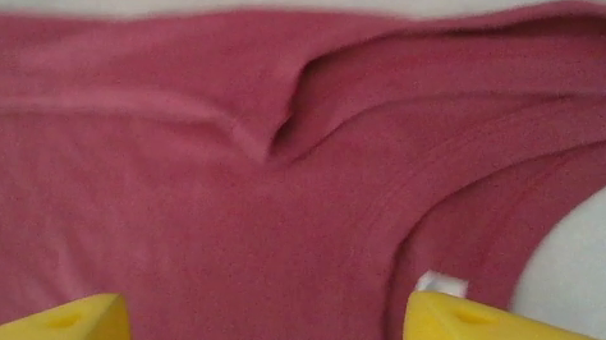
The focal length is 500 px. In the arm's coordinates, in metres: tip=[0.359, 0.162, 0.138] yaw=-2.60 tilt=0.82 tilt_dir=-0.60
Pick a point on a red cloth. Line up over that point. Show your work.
Red cloth: at (256, 173)
Going straight down, the gripper lands at: (390, 292)
Error right in the picture ≈ -0.059 m
Error up in the picture ≈ 0.054 m
Picture right, in the arm's axes = (cos(yaw), sin(yaw)) = (cos(-2.60), sin(-2.60)) = (-0.857, -0.516)
Picture up, in the arm's axes = (-sin(yaw), cos(yaw)) = (0.516, -0.857)
Move = error right * picture right + error up * picture up = -0.059 * (-0.857, -0.516) + 0.054 * (0.516, -0.857) = (0.078, -0.016) m
Goal = tip + move = (0.359, 0.162) + (0.078, -0.016) = (0.437, 0.146) m
Length of the move = sqrt(0.078^2 + (-0.016)^2) = 0.080 m
Lined up to begin with (within 0.02 m)? 0.080 >= 0.02, so no
